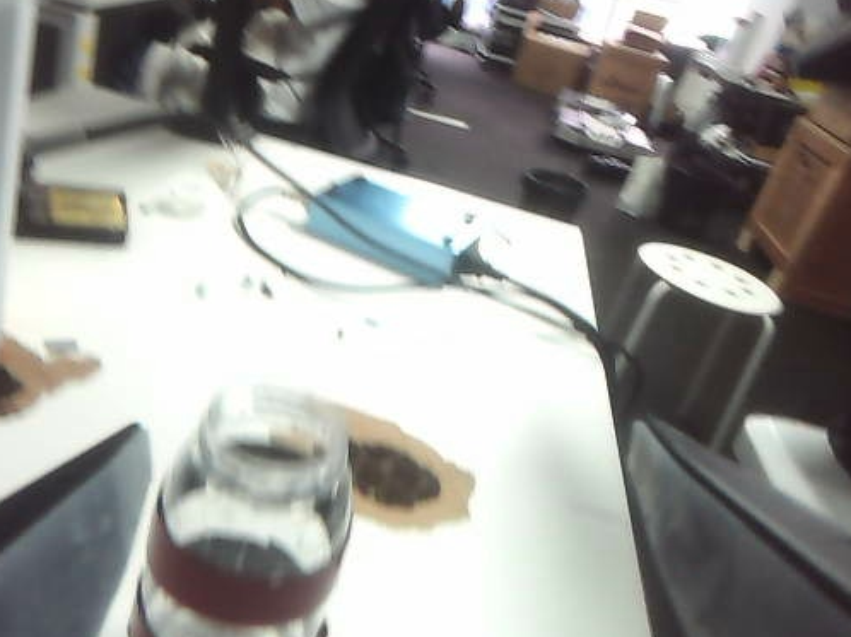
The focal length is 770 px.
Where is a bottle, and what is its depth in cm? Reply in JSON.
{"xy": [253, 514], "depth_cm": 23.3}
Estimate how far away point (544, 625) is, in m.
0.372
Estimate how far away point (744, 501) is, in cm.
8.6
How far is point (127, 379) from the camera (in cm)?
45.1
